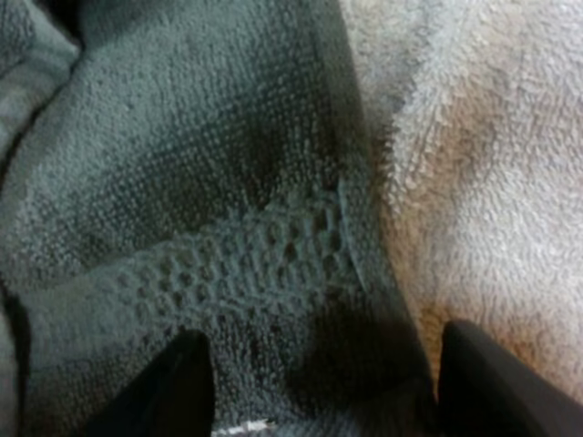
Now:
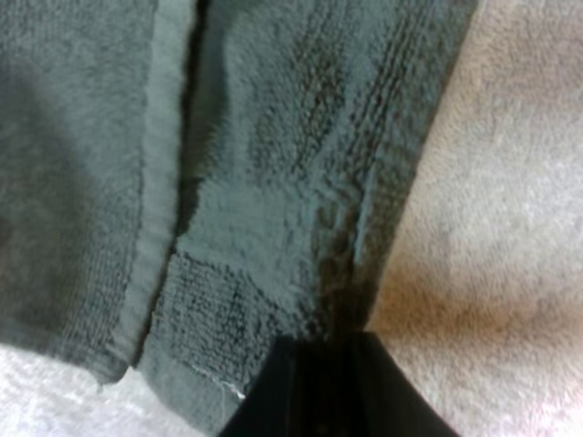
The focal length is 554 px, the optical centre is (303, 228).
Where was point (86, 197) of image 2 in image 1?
out of view
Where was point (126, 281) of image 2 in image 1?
out of view
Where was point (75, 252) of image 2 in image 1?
out of view
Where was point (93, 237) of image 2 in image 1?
out of view
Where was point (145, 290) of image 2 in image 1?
out of view
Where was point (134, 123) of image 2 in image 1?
out of view
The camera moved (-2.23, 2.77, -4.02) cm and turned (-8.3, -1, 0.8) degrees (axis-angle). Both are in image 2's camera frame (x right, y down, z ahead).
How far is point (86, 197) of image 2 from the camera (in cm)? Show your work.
In image 1: out of view, so can't triangulate
Depth ≈ 15.2 cm
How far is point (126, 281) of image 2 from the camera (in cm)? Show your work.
In image 1: out of view, so can't triangulate
Depth ≈ 15.5 cm
